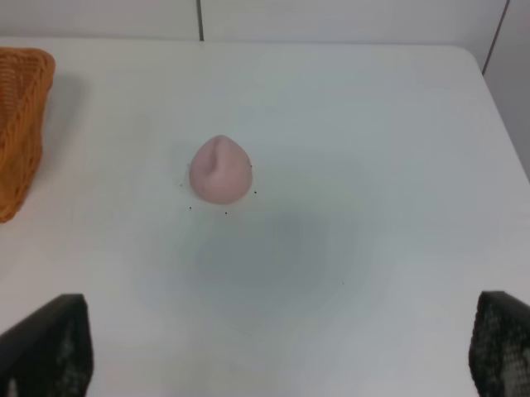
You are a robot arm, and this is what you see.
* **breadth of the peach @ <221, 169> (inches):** 2.5
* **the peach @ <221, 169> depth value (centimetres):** 47.1
